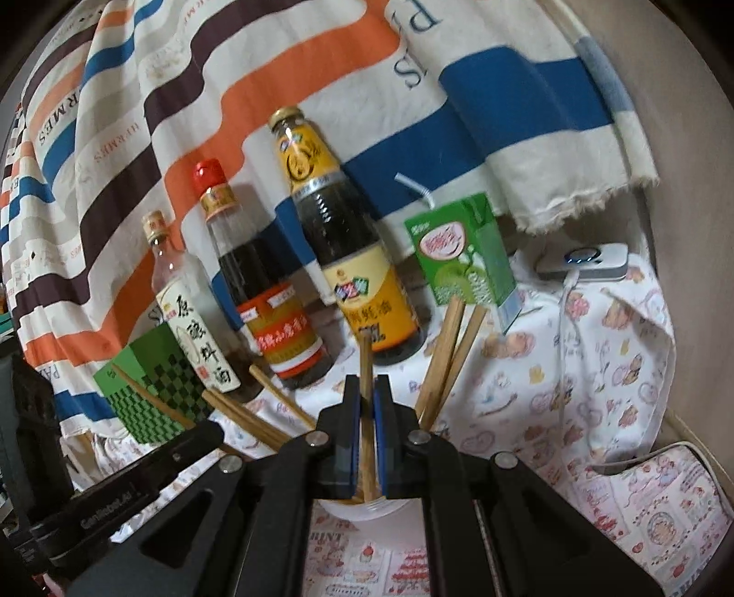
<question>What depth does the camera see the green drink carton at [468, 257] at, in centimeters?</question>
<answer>approx. 19.6 cm</answer>
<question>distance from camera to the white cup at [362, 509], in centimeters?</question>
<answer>approx. 15.6 cm</answer>
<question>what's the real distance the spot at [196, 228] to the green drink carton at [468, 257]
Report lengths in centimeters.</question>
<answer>approx. 27.6 cm</answer>
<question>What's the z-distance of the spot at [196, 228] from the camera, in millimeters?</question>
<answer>approx. 261 mm</answer>
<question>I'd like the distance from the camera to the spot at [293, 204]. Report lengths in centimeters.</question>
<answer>approx. 23.7 cm</answer>
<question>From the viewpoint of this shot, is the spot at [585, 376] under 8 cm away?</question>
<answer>no</answer>
